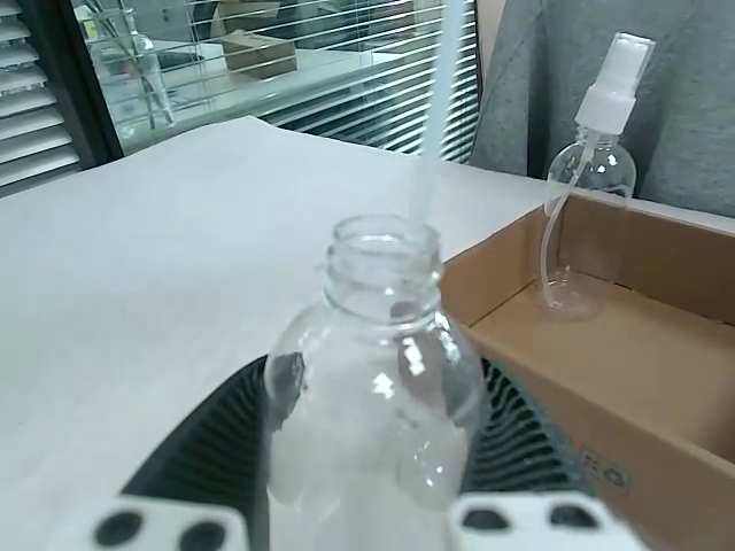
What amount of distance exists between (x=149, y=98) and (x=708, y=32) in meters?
0.652

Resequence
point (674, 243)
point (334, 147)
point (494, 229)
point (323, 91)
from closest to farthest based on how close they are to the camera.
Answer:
1. point (674, 243)
2. point (494, 229)
3. point (334, 147)
4. point (323, 91)

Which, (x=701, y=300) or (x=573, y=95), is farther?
(x=573, y=95)

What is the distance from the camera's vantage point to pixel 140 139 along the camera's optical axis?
26.93 inches

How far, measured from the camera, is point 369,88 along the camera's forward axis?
106.1 centimetres

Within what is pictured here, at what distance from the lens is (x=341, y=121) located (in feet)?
3.345

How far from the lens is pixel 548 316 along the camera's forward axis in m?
0.327

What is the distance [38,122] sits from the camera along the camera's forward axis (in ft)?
1.926

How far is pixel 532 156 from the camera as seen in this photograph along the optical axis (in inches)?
22.85

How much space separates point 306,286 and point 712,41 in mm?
350

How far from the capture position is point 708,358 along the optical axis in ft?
0.938

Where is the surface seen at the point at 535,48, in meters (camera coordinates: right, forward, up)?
(0.161, 0.522, 0.228)

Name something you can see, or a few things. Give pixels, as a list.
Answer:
- clear bottle [373,402]

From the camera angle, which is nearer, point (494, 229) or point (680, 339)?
point (680, 339)

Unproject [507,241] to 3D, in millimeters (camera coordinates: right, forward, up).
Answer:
(82, 323, 21)

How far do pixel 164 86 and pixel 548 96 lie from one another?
1.705 ft

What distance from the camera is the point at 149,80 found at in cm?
71.4

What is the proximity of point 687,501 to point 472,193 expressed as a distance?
34.0 centimetres
